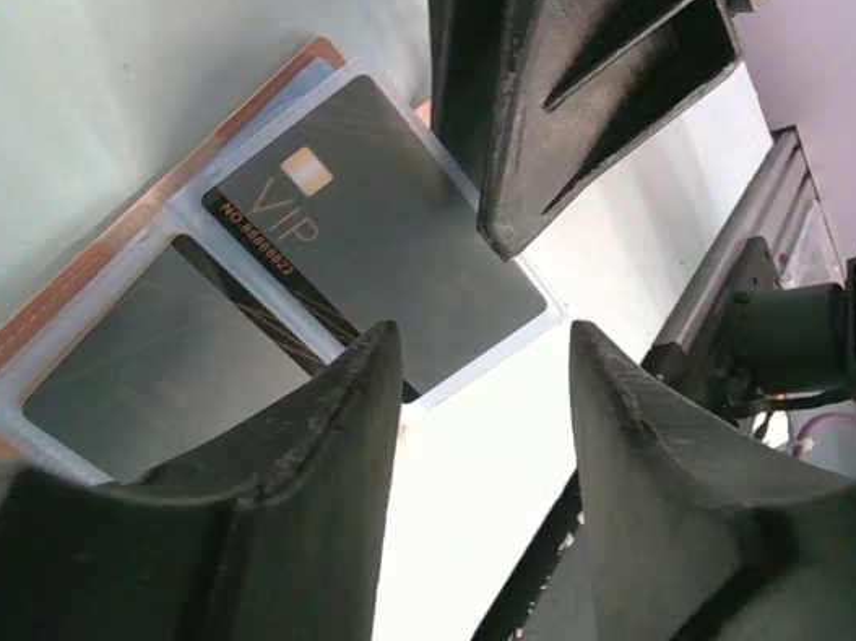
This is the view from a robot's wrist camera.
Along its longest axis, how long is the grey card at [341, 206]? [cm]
8.0 centimeters
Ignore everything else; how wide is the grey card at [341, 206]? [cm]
5.2 centimeters
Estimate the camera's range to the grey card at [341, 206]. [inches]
7.4 inches
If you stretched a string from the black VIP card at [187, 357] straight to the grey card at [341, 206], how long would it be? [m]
0.054 meters
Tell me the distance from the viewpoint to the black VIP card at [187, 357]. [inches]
6.5 inches
